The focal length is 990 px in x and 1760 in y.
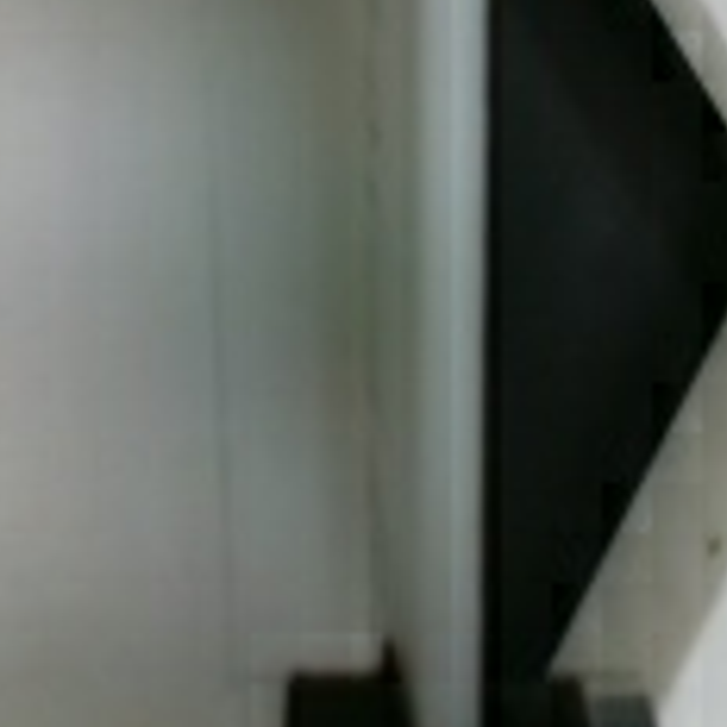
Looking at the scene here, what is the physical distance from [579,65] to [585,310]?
0.096 feet

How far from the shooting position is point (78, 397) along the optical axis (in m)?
0.138

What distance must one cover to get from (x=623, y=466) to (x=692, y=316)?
23mm

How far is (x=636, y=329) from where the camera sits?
0.679 feet

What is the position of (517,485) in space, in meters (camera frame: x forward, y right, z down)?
(0.209, 0.032, 0.014)

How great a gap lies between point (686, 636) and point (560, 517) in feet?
0.099

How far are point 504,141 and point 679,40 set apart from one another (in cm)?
3.6

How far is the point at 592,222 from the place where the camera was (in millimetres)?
200

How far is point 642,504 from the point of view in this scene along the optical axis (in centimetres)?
21.3

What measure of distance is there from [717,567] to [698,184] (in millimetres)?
44

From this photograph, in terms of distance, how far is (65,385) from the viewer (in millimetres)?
138

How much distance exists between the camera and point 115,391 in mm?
139

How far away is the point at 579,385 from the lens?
20.7cm

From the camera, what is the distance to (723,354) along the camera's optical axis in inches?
8.19

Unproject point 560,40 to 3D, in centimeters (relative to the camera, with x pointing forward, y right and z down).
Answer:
(19.1, 3.9, -3.5)

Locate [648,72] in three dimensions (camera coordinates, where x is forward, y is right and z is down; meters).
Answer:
(0.196, 0.057, -0.033)

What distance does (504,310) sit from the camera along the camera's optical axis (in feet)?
0.658
